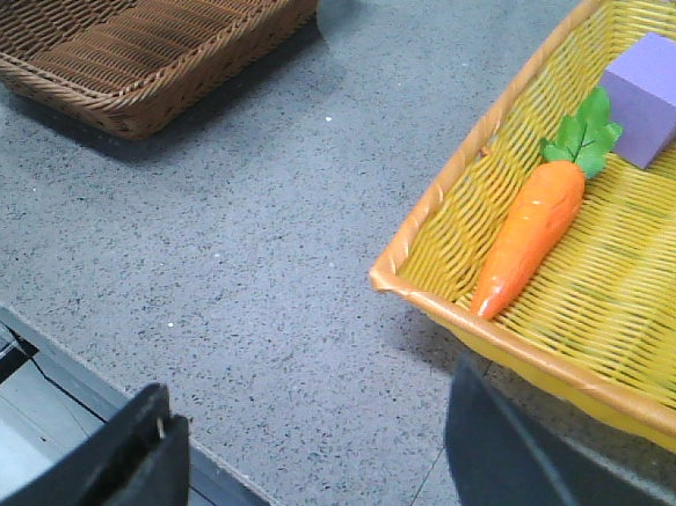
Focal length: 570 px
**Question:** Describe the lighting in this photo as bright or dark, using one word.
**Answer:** Bright

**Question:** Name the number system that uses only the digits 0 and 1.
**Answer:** The binary system

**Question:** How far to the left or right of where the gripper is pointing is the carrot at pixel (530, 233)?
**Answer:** Probably 136 mm to the right.

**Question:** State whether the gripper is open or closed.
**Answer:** It is open.

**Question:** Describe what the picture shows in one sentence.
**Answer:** A gripper is above a speckled grey surface with a yellow woven basket holding a toy carrot and a purple block, and a brown woven basket sits at the upper left.

